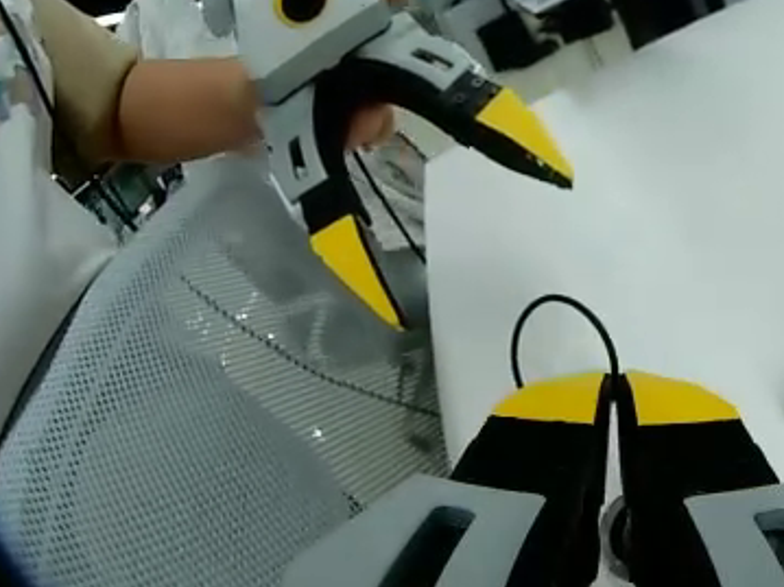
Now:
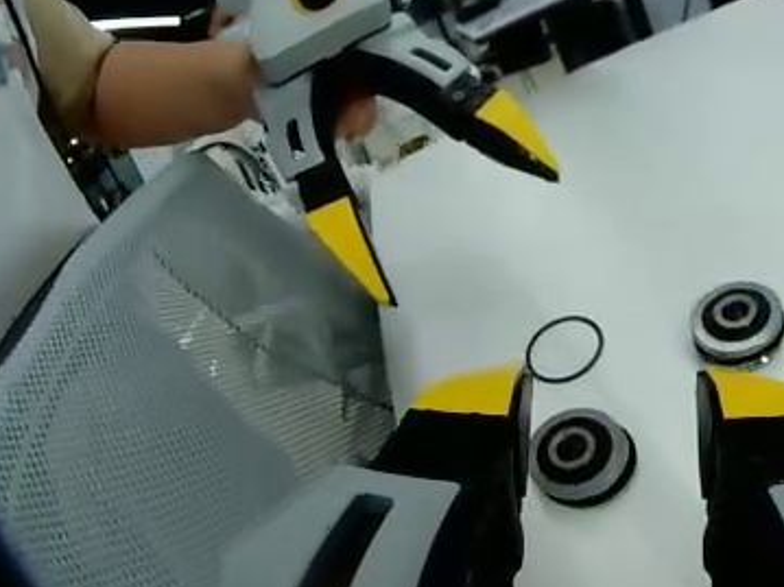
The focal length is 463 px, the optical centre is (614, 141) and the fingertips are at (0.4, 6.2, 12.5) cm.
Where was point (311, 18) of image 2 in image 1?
[301, 30]
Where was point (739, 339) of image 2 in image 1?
out of view
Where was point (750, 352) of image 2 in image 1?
out of view
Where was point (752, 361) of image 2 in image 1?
out of view
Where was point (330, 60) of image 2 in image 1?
[330, 70]
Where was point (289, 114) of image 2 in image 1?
[291, 132]
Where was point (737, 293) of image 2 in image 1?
out of view
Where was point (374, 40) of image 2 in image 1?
[373, 45]
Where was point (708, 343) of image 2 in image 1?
out of view
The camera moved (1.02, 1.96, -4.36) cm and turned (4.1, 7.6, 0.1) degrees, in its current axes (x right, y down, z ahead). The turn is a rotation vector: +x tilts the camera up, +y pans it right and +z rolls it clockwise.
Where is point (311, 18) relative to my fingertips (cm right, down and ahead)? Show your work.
Same point in image 1: (301, 30)
Lens distortion: too large to triangulate
Depth by eye ≈ 17.7 cm
Right of the camera ≈ -14.2 cm
Down from the camera ≈ -5.7 cm
From the fingertips = (right, down, depth) - fingertips = (-14.2, -5.7, 17.7) - (0.4, 6.2, 12.5) = (-14.6, -11.9, 5.2) cm
Would closing now pinch that exact spot? no
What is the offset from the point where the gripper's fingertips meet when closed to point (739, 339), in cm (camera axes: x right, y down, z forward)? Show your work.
Same point in image 1: out of view, so can't triangulate
Depth by eye ≈ 17.5 cm
Right of the camera ≈ 5.2 cm
Down from the camera ≈ 8.2 cm
From the fingertips = (right, down, depth) - fingertips = (5.2, 8.2, 17.5) - (0.4, 6.2, 12.5) = (4.8, 2.0, 5.0) cm
Would closing now pinch that exact spot? no
